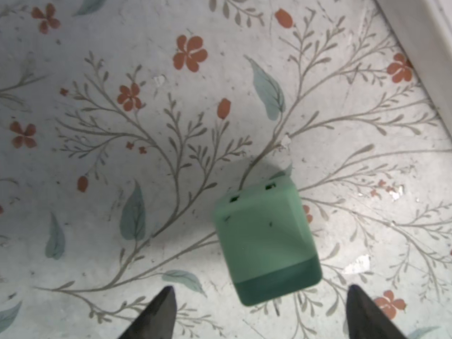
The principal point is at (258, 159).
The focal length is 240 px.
Quick one: the green plug relative to the gripper fingertips, in m, axes x right, y down, z forward? Answer: 0.002, -0.022, 0.012
